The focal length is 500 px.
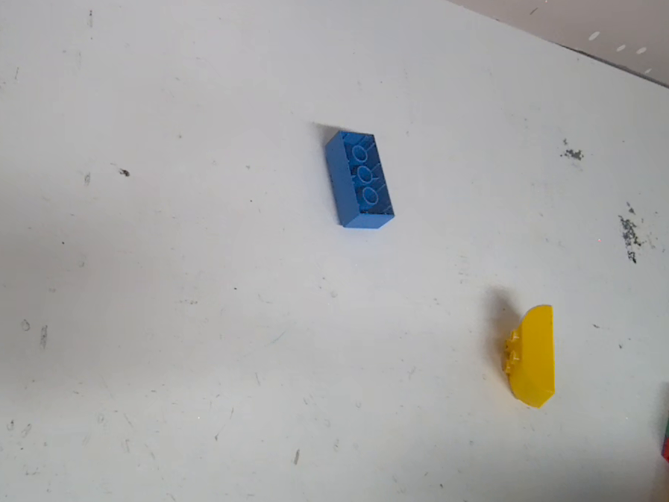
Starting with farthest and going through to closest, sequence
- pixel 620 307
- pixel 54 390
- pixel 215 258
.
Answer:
pixel 620 307
pixel 215 258
pixel 54 390

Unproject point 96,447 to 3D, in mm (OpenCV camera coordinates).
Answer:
(-119, 93, 228)

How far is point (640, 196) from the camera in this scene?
0.628 metres

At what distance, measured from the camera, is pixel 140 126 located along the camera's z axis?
0.315m

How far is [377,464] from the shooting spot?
321mm

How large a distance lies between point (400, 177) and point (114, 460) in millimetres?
301

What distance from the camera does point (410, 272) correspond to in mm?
401

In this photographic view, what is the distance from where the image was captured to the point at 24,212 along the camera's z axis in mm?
251

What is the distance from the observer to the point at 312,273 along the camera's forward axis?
34.9 cm

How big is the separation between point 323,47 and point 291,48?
0.032 meters

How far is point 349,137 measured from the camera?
389 millimetres

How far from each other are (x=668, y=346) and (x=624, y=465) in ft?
0.469

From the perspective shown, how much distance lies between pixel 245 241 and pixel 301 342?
0.072 meters

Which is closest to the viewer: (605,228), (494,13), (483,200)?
(483,200)

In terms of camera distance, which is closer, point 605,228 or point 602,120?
point 605,228

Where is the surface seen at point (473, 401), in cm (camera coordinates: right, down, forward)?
(9.4, 10.2, 38.7)

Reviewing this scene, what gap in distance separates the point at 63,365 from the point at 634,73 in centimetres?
79.0

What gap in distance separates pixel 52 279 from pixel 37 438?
8.0cm

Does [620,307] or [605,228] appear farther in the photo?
[605,228]

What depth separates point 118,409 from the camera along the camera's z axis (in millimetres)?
241

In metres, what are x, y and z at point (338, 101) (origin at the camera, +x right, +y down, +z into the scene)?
(-0.001, -0.111, 0.430)

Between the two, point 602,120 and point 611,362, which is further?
point 602,120

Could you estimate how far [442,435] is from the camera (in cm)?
35.9
